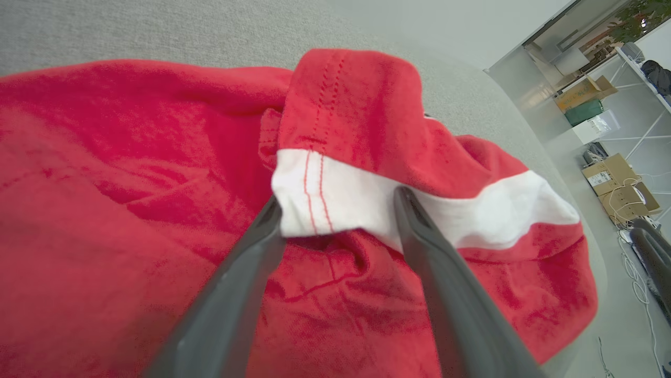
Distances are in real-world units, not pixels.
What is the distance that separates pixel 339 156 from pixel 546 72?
454.1cm

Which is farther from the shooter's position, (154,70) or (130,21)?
(130,21)

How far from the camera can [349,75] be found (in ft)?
0.327

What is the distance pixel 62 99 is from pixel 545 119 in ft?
9.847

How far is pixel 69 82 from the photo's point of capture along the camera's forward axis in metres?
0.089

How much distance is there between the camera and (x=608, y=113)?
2.487 meters

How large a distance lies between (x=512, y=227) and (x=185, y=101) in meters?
0.158

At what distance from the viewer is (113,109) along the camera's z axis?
9.8 centimetres

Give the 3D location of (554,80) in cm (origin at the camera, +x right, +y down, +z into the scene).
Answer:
(285.4, -131.7, 325.5)

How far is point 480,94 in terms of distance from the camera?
1.339 feet

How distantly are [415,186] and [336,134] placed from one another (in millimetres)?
36

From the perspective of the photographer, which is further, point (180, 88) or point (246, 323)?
point (180, 88)

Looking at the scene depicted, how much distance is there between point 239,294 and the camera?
64mm

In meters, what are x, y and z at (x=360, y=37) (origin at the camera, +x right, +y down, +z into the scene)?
(0.027, -0.158, 0.280)

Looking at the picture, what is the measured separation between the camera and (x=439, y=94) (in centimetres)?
31.0

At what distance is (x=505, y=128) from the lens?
39.3 cm

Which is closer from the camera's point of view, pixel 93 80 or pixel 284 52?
pixel 93 80

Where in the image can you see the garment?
(131,184)
